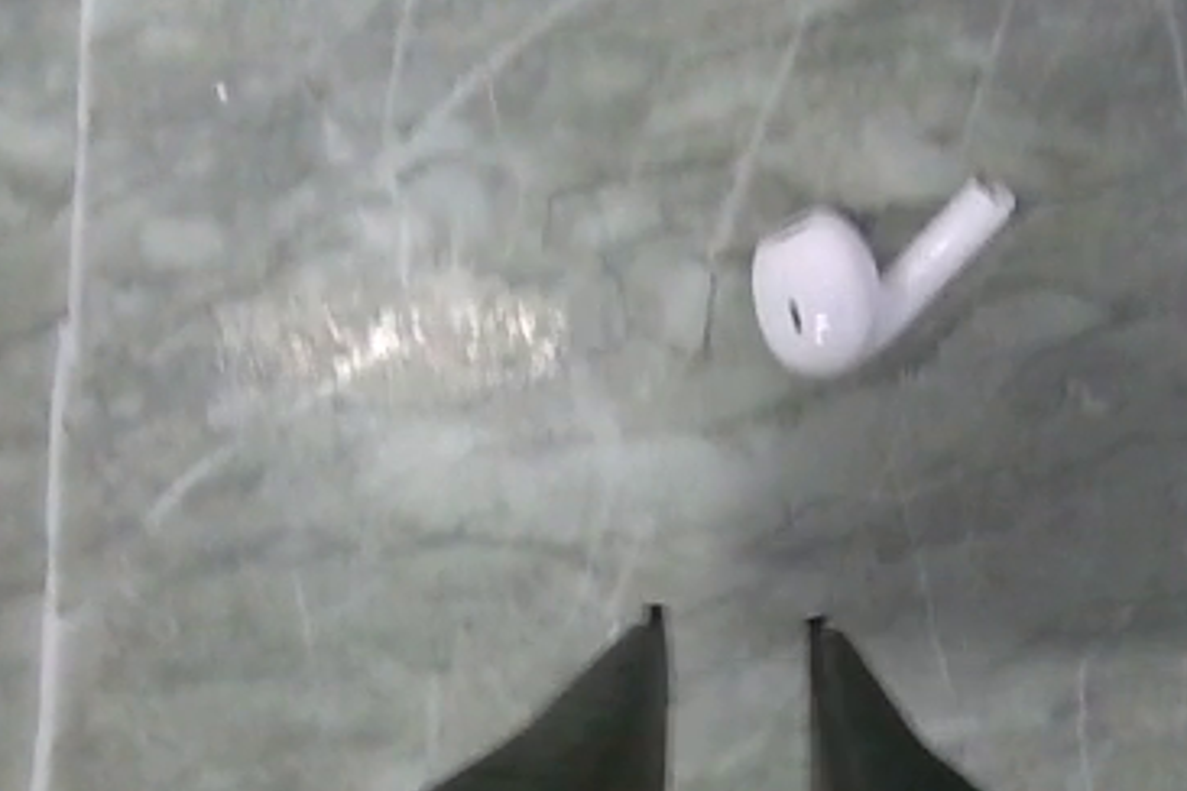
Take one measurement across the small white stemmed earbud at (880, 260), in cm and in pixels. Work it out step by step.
Actual span ≈ 3.2 cm
Edges: (763, 332), (1001, 186)
Span in the image = sqrt((1001 - 763)^2 + (332 - 186)^2) = 279 px
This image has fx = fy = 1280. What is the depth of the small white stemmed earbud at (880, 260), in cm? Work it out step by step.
Distance = focal length * actual span / span in the image = 1280 * 3.2 / 279 = 14.7 cm
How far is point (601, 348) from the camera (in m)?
0.158
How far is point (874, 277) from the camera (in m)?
0.149
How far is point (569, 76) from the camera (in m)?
0.144
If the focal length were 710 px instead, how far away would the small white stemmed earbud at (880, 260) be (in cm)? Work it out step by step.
Distance = focal length * actual span / span in the image = 710 * 3.2 / 279 = 8.1 cm
